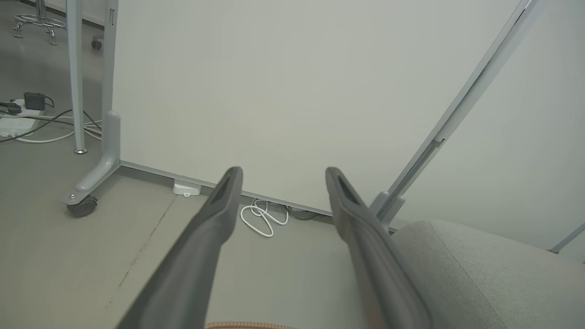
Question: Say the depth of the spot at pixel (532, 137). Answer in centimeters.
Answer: 77.8 cm

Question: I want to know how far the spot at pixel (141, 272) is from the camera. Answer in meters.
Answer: 0.539 m

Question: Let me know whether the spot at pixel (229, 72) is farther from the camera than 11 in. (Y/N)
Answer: Y

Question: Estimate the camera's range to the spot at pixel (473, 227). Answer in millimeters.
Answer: 1012 mm

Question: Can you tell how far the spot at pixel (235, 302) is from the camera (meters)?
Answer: 0.563 m

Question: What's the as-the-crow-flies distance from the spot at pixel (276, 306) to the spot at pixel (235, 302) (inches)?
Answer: 4.4 in

